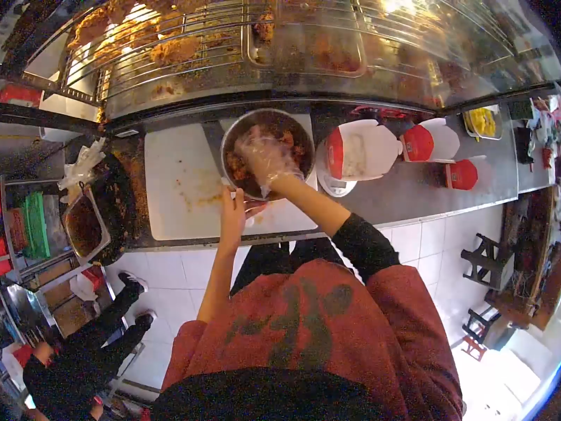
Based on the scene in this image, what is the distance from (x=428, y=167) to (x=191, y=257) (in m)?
1.479

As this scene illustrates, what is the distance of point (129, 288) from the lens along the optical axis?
128.6 cm

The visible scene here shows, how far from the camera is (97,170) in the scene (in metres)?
0.423

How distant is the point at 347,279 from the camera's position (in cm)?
27.0

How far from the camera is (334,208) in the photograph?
34.2cm

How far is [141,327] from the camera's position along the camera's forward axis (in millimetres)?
1301

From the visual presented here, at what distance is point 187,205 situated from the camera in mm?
506

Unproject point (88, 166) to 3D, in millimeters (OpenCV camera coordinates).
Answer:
(-531, -121, 408)

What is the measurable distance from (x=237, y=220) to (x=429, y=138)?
48.5 centimetres

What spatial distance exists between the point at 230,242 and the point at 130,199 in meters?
0.332

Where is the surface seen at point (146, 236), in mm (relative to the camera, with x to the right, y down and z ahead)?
(-367, 73, 506)

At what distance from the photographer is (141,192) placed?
1.599 ft

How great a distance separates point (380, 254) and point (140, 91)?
561 mm

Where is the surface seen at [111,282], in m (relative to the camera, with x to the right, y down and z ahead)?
(-1.314, 0.573, 1.232)

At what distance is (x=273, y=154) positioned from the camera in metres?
0.402

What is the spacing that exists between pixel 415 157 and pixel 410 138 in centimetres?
5.3

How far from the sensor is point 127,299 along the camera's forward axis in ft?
4.169
